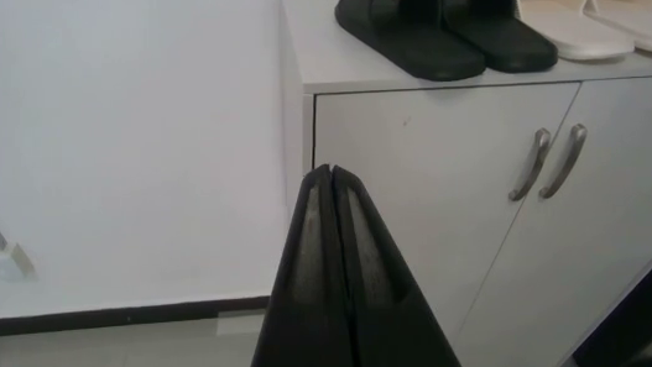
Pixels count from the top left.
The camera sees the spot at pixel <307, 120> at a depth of 12.6 inches.
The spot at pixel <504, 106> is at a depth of 13.9 inches.
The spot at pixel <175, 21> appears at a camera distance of 19.5 inches.
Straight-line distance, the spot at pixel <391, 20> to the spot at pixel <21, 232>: 26.4 inches.
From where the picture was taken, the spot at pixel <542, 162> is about 15.4 inches away.
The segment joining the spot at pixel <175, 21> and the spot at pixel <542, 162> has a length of 17.4 inches.
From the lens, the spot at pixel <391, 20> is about 14.4 inches away.
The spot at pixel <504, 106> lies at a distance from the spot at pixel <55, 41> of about 20.2 inches.
